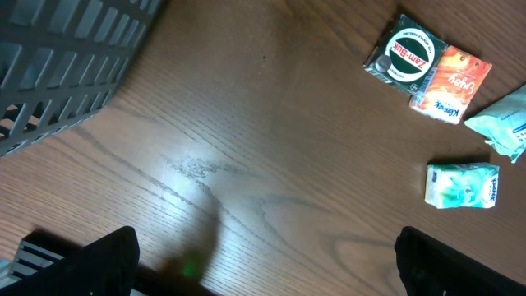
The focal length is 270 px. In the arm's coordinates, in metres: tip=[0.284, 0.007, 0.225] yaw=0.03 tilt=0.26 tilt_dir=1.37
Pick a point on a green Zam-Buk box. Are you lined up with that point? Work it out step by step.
Green Zam-Buk box: at (406, 54)
Spot straight below the gripper: (252, 137)
Error right in the image ~ 0.166 m
Error up in the image ~ 0.096 m
Image right, in the arm's axes = (cos(yaw), sin(yaw)) = (cos(0.03), sin(0.03)) = (1.000, 0.030)
Image up, in the arm's axes = (-sin(yaw), cos(yaw)) = (-0.030, 1.000)
Move = error right * image right + error up * image up = 0.166 * (1.000, 0.030) + 0.096 * (-0.030, 1.000) = (0.163, 0.101) m
Goal = tip + move = (0.284, 0.007) + (0.163, 0.101) = (0.447, 0.108) m
Length of the move = sqrt(0.163**2 + 0.101**2) = 0.192 m
Lined up (within 0.02 m)? 0.192 >= 0.02, so no
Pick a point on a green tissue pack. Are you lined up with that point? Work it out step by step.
Green tissue pack: at (461, 184)
Spot straight below the gripper: (252, 137)
Error right in the image ~ 0.252 m
Error up in the image ~ -0.051 m
Image right, in the arm's axes = (cos(yaw), sin(yaw)) = (cos(0.03), sin(0.03)) = (1.000, 0.030)
Image up, in the arm's axes = (-sin(yaw), cos(yaw)) = (-0.030, 1.000)
Move = error right * image right + error up * image up = 0.252 * (1.000, 0.030) + (-0.051) * (-0.030, 1.000) = (0.254, -0.043) m
Goal = tip + move = (0.284, 0.007) + (0.254, -0.043) = (0.538, -0.036) m
Length of the move = sqrt(0.254**2 + (-0.043)**2) = 0.258 m
Lined up (within 0.02 m)? 0.258 >= 0.02, so no
